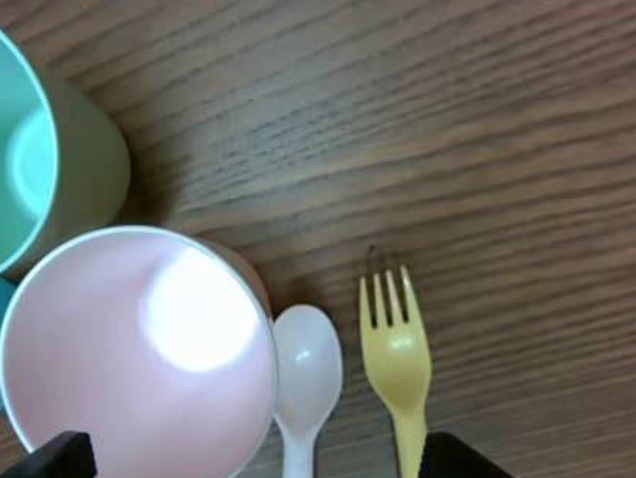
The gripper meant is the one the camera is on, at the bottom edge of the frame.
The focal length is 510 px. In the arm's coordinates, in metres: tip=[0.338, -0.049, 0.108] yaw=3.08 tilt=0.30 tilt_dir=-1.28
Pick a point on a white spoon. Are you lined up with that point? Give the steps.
White spoon: at (309, 354)
Going straight down, the gripper lands at: (264, 385)
Error right in the picture ≈ 0.013 m
Error up in the picture ≈ -0.010 m (as if seen from straight overhead; perspective puts the point's pixel above the landing spot)
Picture right, in the arm's axes = (cos(yaw), sin(yaw)) = (cos(3.08), sin(3.08)) = (-0.998, 0.062)
Picture up, in the arm's axes = (-sin(yaw), cos(yaw)) = (-0.062, -0.998)
Move = error right × picture right + error up × picture up = 0.013 × (-0.998, 0.062) + (-0.010) × (-0.062, -0.998) = (-0.012, 0.011) m
Target = tip + move = (0.338, -0.049) + (-0.012, 0.011) = (0.326, -0.038) m
Length of the move = √((-0.012)² + 0.011²) = 0.016 m
Lined up (within 0.02 m)? 0.016 < 0.02, so yes
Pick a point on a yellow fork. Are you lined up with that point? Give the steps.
Yellow fork: at (393, 339)
Going straight down, the gripper lands at: (264, 385)
Error right in the picture ≈ 0.044 m
Error up in the picture ≈ -0.003 m
Picture right, in the arm's axes = (cos(yaw), sin(yaw)) = (cos(3.08), sin(3.08)) = (-0.998, 0.062)
Picture up, in the arm's axes = (-sin(yaw), cos(yaw)) = (-0.062, -0.998)
Move = error right × picture right + error up × picture up = 0.044 × (-0.998, 0.062) + (-0.003) × (-0.062, -0.998) = (-0.044, 0.006) m
Target = tip + move = (0.338, -0.049) + (-0.044, 0.006) = (0.294, -0.043) m
Length of the move = √((-0.044)² + 0.006²) = 0.044 m
Lined up (within 0.02 m)? 0.044 ≥ 0.02, so no
